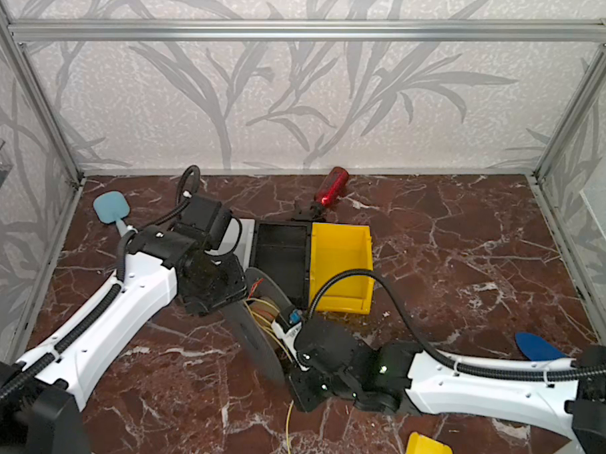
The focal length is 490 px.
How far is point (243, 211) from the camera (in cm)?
116.8
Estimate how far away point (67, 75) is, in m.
1.058
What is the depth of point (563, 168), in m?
1.209
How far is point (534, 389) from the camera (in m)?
0.482
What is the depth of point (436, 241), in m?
1.108
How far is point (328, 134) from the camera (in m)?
1.196
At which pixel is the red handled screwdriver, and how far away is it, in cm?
(336, 183), 118.3 cm
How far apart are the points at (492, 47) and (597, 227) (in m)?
0.422
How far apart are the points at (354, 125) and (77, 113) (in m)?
0.649
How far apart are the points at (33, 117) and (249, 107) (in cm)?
48.2
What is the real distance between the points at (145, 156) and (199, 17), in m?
0.411
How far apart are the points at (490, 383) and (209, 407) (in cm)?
52.6
